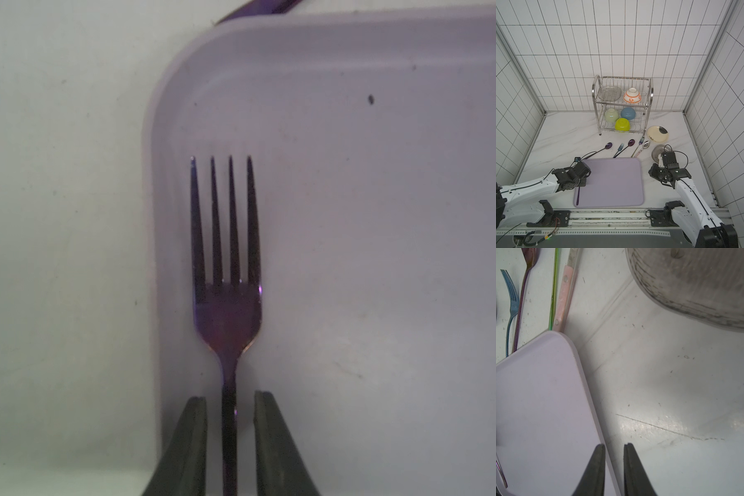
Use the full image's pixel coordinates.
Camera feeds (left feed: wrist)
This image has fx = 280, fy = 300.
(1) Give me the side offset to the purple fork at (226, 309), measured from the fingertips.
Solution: 5 millimeters right
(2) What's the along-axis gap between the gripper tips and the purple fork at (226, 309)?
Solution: 12 millimeters
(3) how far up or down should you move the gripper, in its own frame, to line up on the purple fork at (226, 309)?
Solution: 28 millimeters up
